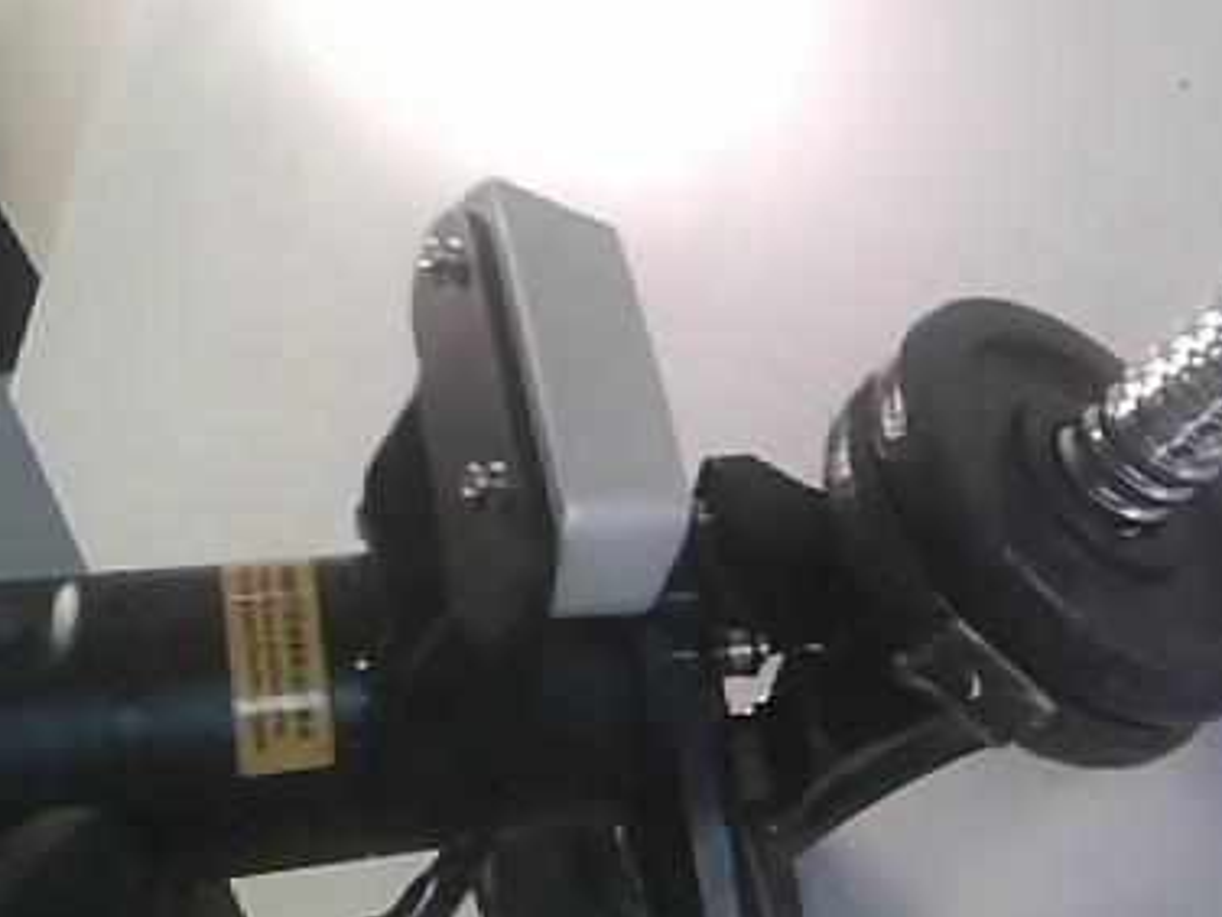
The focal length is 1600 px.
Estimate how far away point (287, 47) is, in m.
0.780
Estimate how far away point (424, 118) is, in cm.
66.1
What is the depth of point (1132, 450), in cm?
25.9
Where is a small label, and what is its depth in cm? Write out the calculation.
Location: (271, 599)
Edges: (269, 563), (288, 773)
Apparent size = √((288 - 269)² + (773 - 563)²) = 211 px
Actual size ≈ 3.7 cm
Distance from the camera = focal length · actual size / apparent size = 1600 · 3.7 / 211 = 28.1 cm
